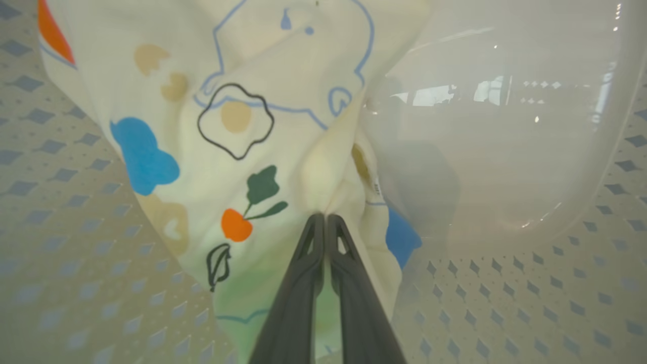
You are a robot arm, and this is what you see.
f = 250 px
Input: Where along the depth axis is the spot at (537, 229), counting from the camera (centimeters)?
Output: Approximately 15.3 centimeters
